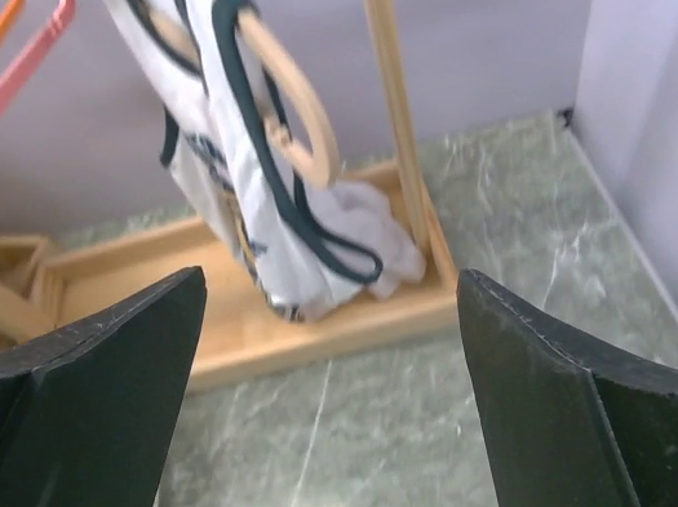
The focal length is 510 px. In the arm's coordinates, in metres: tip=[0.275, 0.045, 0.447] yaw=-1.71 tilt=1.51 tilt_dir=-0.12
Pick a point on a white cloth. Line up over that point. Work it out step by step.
White cloth: at (311, 258)
Spot straight below the gripper: (441, 498)
Gap right in the image: about -0.080 m
Gap up in the image: about 0.160 m
Image right, in the arm's axes = (cos(yaw), sin(yaw)) = (cos(-1.71), sin(-1.71)) = (-0.139, -0.990)
Image up, in the arm's axes = (-sin(yaw), cos(yaw)) = (0.990, -0.139)
Move = gap right * image right + gap up * image up = -0.080 * (-0.139, -0.990) + 0.160 * (0.990, -0.139) = (0.170, 0.057) m
Target = tip + move = (0.275, 0.045) + (0.170, 0.057) = (0.445, 0.102) m
Length of the move = sqrt(0.170^2 + 0.057^2) = 0.179 m
Lined up already (within 0.02 m)? 0.179 >= 0.02, so no
